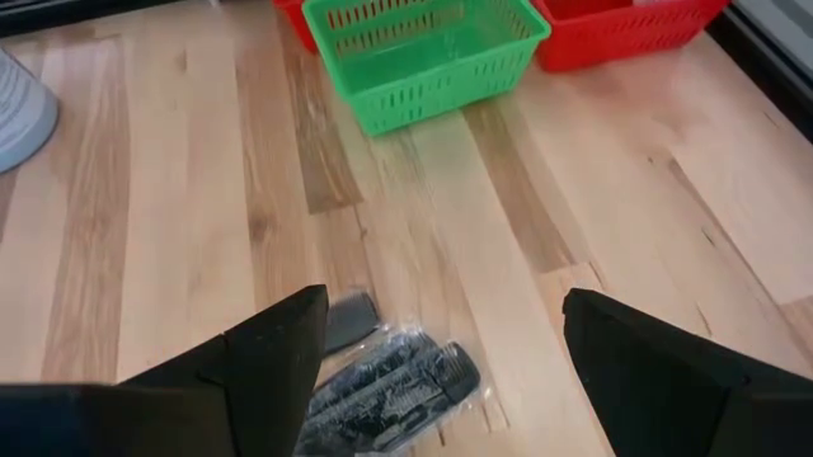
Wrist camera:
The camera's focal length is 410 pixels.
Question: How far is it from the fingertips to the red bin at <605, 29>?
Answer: Around 29 cm, I'd say.

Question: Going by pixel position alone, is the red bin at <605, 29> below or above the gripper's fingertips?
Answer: In the camera image, the red bin at <605, 29> is above the gripper's fingertips.

